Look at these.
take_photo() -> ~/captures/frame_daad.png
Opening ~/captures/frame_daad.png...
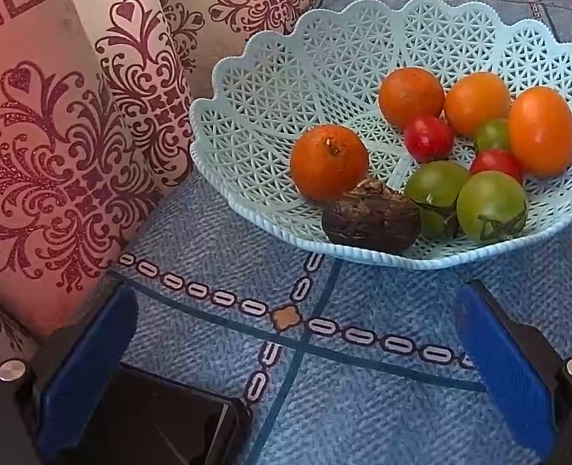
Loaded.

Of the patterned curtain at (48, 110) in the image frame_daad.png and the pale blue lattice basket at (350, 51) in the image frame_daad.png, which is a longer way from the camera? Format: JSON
{"value": "pale blue lattice basket"}
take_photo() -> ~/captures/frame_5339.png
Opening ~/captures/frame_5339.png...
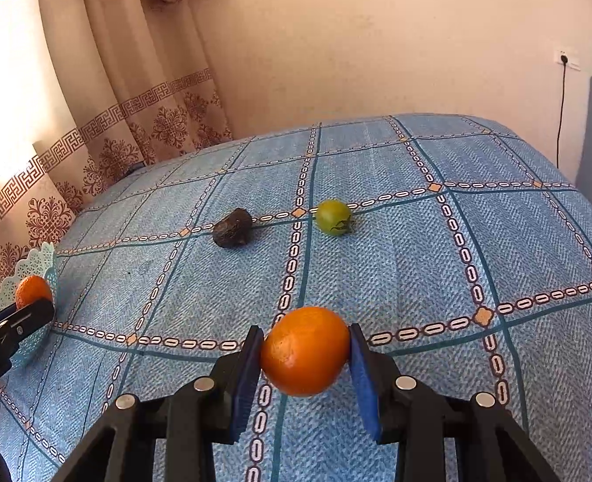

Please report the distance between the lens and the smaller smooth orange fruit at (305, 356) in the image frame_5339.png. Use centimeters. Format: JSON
{"value_cm": 9.6}
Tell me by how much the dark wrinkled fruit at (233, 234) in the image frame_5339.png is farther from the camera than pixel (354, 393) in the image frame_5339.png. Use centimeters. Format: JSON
{"value_cm": 9.9}
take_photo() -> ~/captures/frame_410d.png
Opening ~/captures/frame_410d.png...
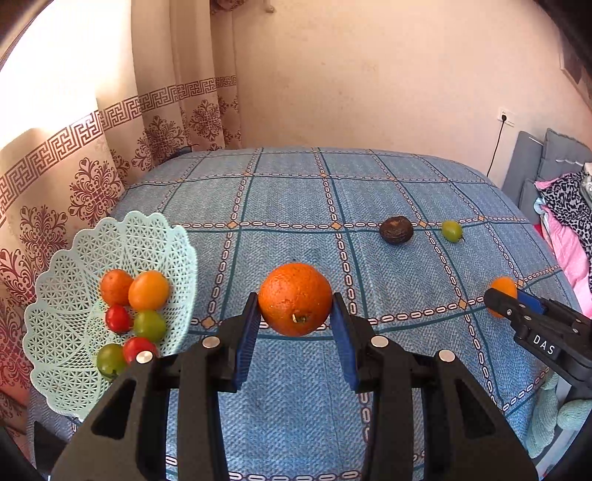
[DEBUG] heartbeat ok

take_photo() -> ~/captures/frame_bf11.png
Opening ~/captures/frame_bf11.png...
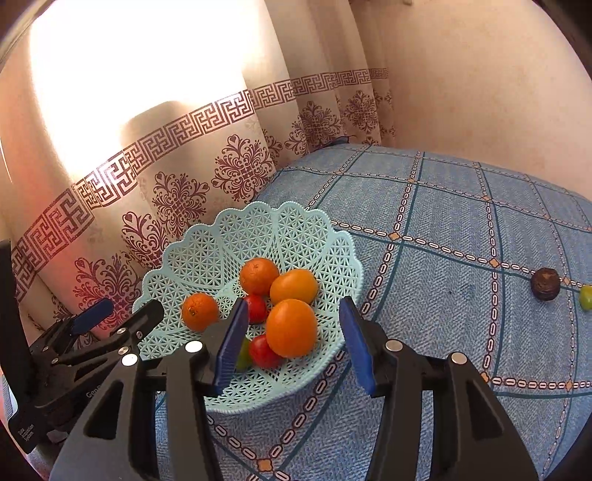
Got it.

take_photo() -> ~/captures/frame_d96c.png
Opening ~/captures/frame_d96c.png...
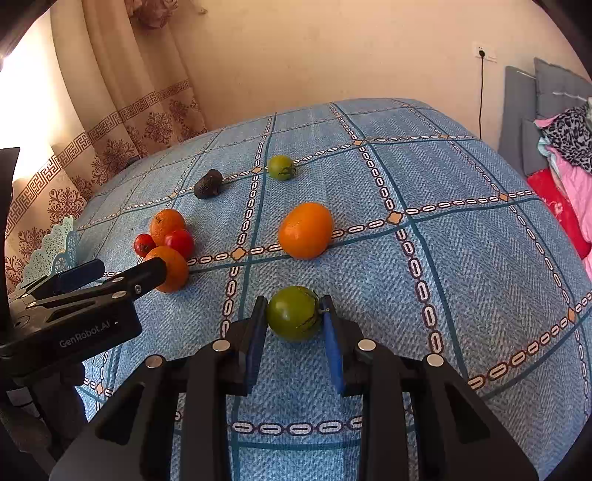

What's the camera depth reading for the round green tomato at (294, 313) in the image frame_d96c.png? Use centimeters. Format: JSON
{"value_cm": 10.4}
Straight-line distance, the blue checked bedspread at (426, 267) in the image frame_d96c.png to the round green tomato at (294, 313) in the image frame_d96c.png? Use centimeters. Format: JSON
{"value_cm": 8.7}
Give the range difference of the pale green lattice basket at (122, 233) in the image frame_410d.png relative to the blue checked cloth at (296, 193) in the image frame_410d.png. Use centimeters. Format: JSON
{"value_cm": -11.7}
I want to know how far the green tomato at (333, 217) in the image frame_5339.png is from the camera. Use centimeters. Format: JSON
{"value_cm": 20.1}
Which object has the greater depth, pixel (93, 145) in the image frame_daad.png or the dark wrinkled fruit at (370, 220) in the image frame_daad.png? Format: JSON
{"value": "pixel (93, 145) in the image frame_daad.png"}
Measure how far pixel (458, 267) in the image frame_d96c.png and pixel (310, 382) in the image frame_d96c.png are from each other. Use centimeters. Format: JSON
{"value_cm": 11.3}
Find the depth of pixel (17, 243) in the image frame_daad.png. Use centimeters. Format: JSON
{"value_cm": 17.7}
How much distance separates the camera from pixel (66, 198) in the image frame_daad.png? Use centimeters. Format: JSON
{"value_cm": 18.2}
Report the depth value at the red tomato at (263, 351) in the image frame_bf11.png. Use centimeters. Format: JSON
{"value_cm": 15.6}
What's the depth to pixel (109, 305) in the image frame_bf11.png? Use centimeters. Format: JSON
{"value_cm": 17.2}
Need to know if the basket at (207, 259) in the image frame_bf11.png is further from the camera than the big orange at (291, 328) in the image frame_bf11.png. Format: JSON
{"value": true}
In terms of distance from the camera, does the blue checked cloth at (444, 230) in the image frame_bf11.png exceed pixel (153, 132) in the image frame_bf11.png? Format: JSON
{"value": false}
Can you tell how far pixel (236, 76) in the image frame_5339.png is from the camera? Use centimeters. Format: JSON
{"value_cm": 92.4}
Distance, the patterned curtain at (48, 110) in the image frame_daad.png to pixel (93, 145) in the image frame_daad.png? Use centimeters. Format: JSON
{"value_cm": 3.0}
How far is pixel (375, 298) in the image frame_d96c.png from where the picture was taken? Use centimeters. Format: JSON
{"value_cm": 12.4}
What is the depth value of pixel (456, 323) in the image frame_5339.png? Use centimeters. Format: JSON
{"value_cm": 12.8}
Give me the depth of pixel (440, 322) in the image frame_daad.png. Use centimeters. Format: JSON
{"value_cm": 15.0}
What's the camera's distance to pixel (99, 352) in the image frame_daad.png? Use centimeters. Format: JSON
{"value_cm": 8.8}
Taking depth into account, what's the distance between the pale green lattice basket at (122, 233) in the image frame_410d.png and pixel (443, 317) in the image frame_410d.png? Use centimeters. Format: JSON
{"value_cm": 34.9}
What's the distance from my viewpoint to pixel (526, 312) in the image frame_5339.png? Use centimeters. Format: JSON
{"value_cm": 11.2}
